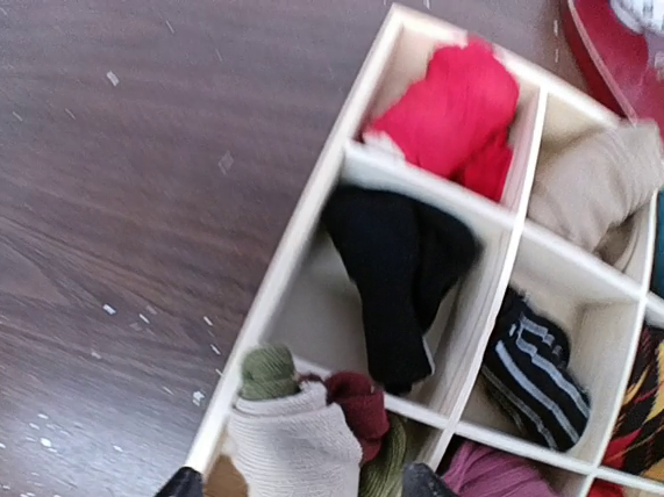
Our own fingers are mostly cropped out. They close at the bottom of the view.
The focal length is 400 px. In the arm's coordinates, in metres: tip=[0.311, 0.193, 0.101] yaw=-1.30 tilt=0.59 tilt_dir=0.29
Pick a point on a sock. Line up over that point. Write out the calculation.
Sock: at (295, 452)
Going straight down, the gripper lands at: (304, 458)
Gap right in the image ≈ -0.002 m
Gap up in the image ≈ 0.003 m
Image right, in the arm's axes = (cos(yaw), sin(yaw)) = (cos(-1.30), sin(-1.30)) = (0.267, -0.964)
Image up, in the arm's axes = (-sin(yaw), cos(yaw)) = (0.964, 0.267)
Move = gap right × image right + gap up × image up = -0.002 × (0.267, -0.964) + 0.003 × (0.964, 0.267) = (0.002, 0.003) m
New position = tip + move = (0.311, 0.193) + (0.002, 0.003) = (0.313, 0.196) m
Distance to move = √(0.002² + 0.003²) = 0.004 m
Lined up before moving (within 0.02 m)? 0.004 < 0.02, so yes
